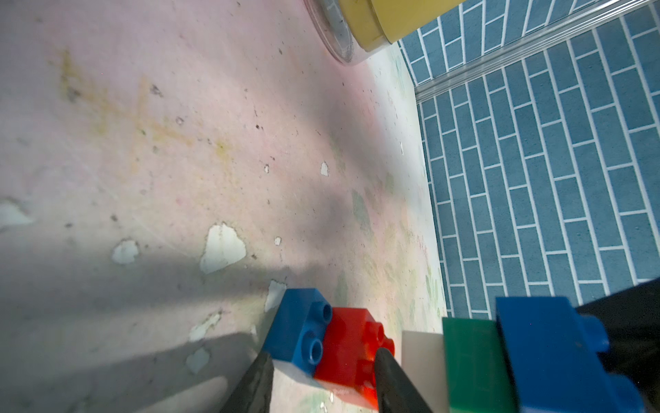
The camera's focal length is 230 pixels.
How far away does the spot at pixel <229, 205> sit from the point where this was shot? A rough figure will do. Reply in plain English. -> Its depth is about 95 mm.
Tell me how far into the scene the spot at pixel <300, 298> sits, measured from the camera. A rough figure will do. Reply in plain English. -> Estimated at 107 mm.
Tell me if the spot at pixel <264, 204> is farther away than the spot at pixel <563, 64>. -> no
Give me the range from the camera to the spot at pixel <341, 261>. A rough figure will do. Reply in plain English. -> About 166 mm from the camera.
